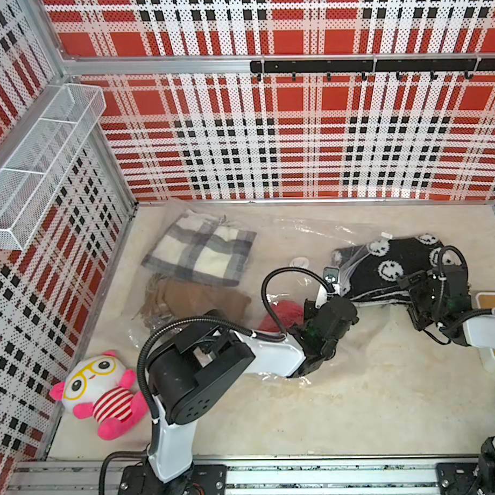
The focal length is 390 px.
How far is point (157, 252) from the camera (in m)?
1.06
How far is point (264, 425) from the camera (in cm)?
82.9
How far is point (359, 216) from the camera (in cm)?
121.0
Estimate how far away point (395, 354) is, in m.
0.93
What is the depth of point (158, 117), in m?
1.04
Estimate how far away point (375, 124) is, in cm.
107.8
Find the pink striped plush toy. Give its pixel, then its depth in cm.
(98, 388), 79.0 cm
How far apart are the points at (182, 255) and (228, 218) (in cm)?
18.5
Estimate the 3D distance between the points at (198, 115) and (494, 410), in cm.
99.8
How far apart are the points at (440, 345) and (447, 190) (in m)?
0.60
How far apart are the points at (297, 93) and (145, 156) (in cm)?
48.7
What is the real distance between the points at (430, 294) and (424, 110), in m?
0.50
